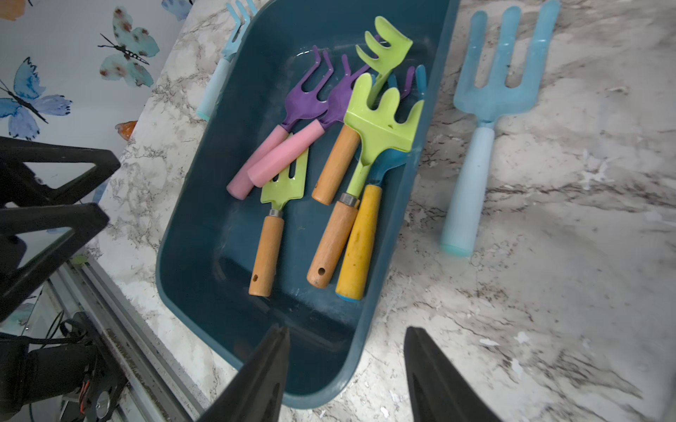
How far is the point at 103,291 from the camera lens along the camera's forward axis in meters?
0.428

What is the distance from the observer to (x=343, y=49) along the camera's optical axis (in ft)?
0.987

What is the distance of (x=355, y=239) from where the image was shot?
21.4 centimetres

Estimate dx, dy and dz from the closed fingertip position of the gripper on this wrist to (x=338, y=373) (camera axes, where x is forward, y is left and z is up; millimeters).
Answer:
(53, 1, -45)

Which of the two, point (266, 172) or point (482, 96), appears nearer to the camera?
point (482, 96)

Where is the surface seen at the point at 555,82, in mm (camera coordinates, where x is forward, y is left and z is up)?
(200, -183, 100)

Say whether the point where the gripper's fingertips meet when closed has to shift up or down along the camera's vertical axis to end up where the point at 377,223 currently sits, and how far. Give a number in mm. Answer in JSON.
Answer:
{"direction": "up", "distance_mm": 38}

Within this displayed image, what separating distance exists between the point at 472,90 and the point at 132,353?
55.5 cm

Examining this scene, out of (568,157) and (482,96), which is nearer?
(568,157)

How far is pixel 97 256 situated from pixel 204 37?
18.15 inches

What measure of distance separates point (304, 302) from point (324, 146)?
0.538 ft

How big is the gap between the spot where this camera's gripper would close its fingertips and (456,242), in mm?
127

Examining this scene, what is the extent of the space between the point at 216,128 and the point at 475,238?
0.947ft

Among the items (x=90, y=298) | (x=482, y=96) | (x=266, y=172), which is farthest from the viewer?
(x=90, y=298)

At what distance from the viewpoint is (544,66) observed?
204 mm

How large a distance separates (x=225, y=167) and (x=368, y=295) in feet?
0.777

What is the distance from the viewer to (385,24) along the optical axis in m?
0.202

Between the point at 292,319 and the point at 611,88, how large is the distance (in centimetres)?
32.6

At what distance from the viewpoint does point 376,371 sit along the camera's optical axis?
205mm

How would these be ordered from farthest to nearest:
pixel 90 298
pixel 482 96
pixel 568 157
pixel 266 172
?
pixel 90 298
pixel 266 172
pixel 482 96
pixel 568 157

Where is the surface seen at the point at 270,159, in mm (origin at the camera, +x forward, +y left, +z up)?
(273, 79, 54)

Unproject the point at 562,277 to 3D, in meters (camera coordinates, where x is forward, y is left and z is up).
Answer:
(0.169, -0.159, -0.045)

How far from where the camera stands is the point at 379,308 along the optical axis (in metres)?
0.217

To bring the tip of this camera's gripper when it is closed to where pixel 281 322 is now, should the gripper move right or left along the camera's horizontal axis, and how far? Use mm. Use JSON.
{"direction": "left", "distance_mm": 59}

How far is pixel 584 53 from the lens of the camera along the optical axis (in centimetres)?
19.6

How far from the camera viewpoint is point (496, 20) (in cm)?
23.5

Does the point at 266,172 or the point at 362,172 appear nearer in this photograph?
the point at 362,172
